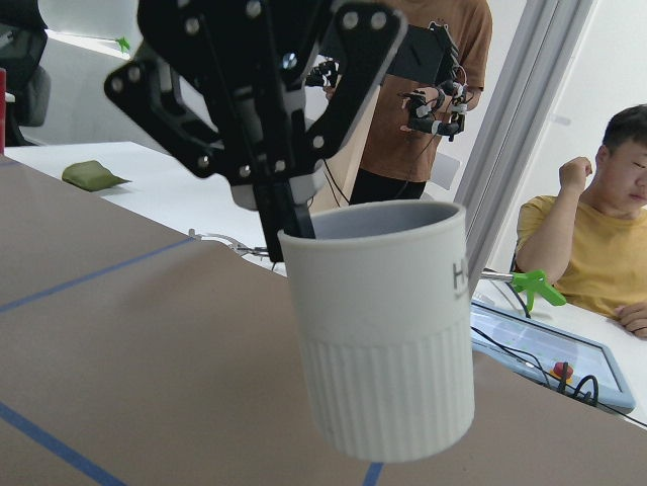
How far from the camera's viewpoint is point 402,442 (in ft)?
0.63

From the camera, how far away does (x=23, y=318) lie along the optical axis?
473 millimetres

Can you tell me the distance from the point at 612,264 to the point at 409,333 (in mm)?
1314

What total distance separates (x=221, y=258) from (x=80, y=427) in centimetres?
36.5

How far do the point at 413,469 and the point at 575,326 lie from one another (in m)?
0.83

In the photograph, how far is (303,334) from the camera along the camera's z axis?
20.0 cm

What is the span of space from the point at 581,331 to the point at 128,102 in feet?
3.71

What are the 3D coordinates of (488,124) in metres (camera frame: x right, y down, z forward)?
(0.185, -0.132, 0.526)

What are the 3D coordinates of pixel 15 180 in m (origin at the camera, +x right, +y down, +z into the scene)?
(-0.528, -0.104, 0.797)

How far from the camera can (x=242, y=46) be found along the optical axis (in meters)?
0.18

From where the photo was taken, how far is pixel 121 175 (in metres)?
1.27

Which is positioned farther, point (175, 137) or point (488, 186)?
point (488, 186)

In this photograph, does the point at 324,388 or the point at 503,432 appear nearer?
the point at 324,388

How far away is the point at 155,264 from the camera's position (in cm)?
64.4

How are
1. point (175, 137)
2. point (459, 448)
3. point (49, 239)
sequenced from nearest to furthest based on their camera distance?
point (175, 137) → point (459, 448) → point (49, 239)

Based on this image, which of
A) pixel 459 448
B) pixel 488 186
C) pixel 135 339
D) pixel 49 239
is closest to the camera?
pixel 459 448

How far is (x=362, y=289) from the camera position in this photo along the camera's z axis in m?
0.17

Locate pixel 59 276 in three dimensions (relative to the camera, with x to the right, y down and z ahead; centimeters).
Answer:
(-31.8, 4.2, 55.9)

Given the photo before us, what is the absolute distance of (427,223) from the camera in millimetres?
232

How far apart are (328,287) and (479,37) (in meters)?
1.57

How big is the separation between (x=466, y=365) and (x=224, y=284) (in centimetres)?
48.5

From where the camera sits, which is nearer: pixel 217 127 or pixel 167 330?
pixel 217 127

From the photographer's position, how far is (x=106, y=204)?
2.637 ft
